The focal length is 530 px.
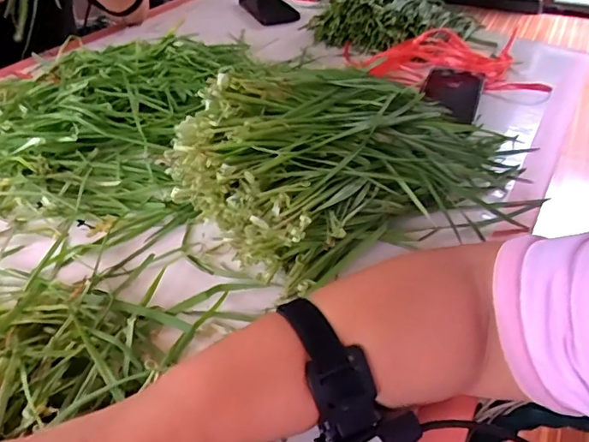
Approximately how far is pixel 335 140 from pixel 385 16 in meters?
0.444

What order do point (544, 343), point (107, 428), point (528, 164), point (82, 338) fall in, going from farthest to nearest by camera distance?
1. point (528, 164)
2. point (82, 338)
3. point (544, 343)
4. point (107, 428)

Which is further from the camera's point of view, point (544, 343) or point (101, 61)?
point (101, 61)

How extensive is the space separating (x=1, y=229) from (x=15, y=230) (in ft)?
0.044

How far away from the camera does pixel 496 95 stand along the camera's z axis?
2.464 ft

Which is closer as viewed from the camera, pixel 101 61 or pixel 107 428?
pixel 107 428

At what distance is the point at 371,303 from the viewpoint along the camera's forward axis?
0.338 meters

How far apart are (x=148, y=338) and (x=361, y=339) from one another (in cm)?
17.8

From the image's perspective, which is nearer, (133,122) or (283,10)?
(133,122)

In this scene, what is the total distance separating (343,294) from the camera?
1.128ft

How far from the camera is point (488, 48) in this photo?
0.880 meters

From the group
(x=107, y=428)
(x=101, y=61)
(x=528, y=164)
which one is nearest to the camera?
(x=107, y=428)

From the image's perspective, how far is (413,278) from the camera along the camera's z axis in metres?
0.353

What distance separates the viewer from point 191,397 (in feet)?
0.939

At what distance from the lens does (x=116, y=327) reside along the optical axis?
40.5 cm

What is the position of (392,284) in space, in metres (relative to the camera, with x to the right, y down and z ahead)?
(0.064, 0.042, 0.349)

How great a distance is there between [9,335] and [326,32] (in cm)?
68.4

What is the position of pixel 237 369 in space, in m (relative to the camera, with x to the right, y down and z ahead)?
(-0.032, 0.083, 0.297)

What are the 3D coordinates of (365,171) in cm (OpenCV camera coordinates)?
(6.7, -4.6, 50.1)

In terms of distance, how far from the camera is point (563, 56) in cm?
82.3

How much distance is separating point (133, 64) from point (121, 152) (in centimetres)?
13.3

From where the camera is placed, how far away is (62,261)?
47.8 cm

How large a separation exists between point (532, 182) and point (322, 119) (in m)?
0.262
